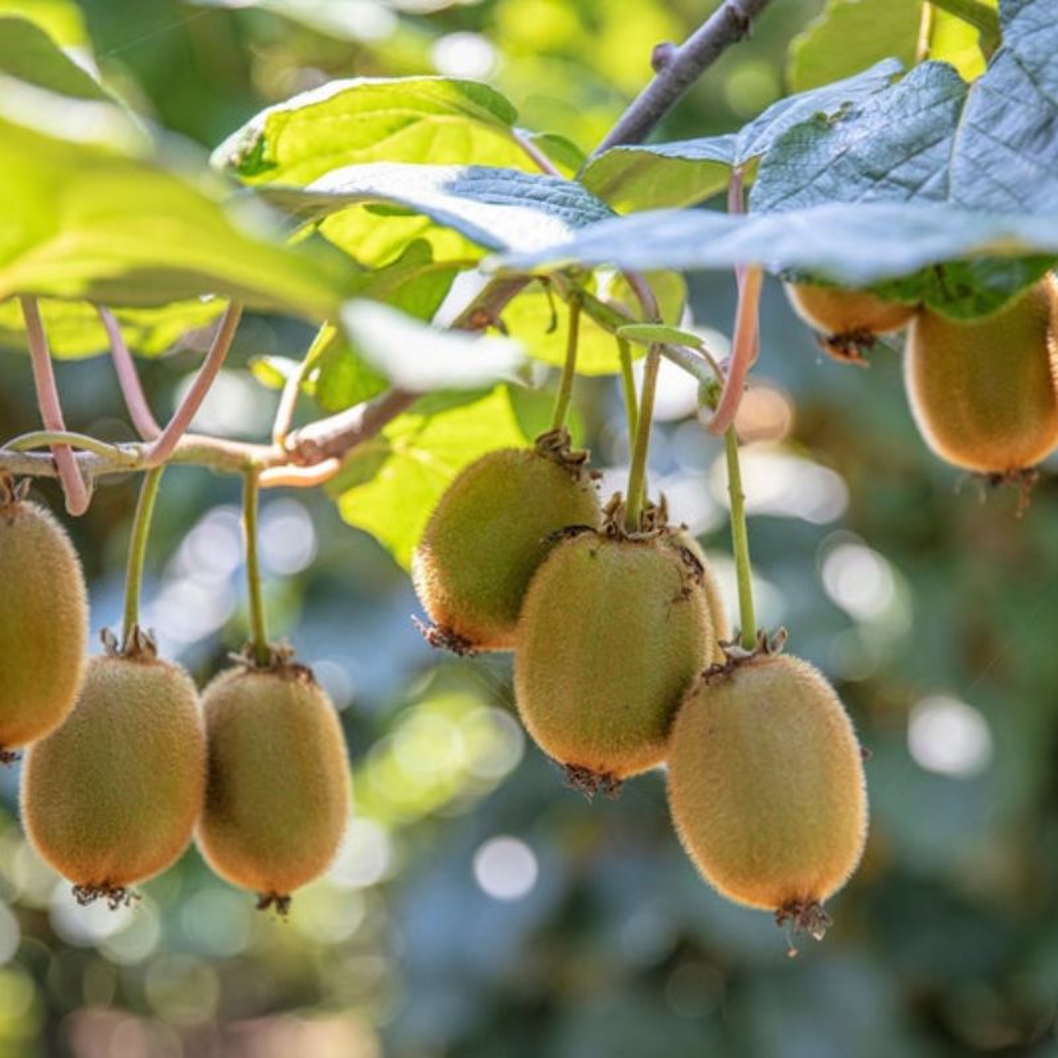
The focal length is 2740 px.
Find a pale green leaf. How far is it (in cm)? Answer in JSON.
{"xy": [373, 130], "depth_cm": 77.5}
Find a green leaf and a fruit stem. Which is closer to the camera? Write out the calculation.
Green leaf: pixel (456, 200), depth ≈ 61.2 cm
Fruit stem: pixel (739, 542), depth ≈ 67.4 cm
Compare the depths: 61.2 < 67.4
Answer: green leaf
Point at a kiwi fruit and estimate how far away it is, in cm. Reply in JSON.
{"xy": [769, 786], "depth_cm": 64.6}
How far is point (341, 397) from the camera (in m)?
0.796
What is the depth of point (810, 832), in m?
0.647
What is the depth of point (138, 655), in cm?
71.0
